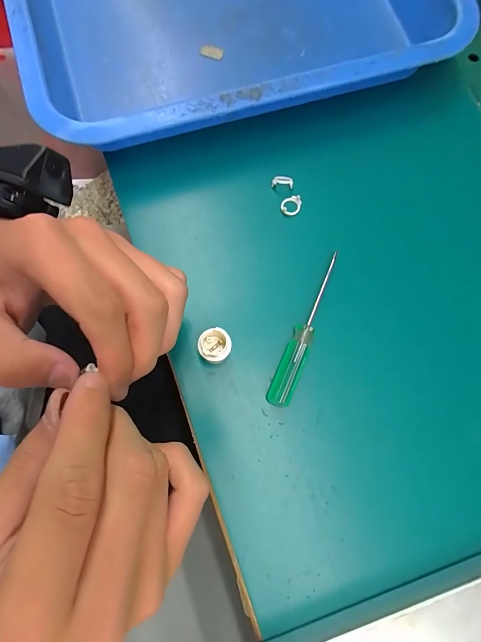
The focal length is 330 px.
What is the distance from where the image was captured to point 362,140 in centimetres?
28.3

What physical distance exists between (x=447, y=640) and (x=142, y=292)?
0.238 metres

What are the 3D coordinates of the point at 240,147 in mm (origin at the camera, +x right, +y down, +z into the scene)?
(-2, -140, 283)

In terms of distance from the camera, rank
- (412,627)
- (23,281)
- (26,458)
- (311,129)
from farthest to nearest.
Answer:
(311,129), (412,627), (23,281), (26,458)

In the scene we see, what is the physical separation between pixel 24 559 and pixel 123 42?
2.010 ft

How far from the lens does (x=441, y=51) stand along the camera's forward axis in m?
0.265

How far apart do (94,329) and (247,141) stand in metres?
0.223

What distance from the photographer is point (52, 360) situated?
0.441 feet

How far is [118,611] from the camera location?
0.097 metres

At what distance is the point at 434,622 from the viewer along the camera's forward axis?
172 millimetres

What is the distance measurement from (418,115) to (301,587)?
352mm

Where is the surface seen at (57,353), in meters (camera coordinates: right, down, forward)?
(-0.081, 0.015, 0.137)

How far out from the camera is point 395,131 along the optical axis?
0.282m

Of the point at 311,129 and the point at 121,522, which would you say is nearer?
the point at 121,522

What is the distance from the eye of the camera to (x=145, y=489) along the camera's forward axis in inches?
4.23

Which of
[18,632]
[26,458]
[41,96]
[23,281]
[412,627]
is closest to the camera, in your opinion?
[18,632]

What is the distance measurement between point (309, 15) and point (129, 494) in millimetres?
435

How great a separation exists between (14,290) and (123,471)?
0.095 meters

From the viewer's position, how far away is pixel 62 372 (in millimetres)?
136

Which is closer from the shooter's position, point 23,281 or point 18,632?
point 18,632

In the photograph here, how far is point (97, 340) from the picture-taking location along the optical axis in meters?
0.129

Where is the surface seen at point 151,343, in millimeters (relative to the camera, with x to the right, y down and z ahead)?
(-42, 11, 150)
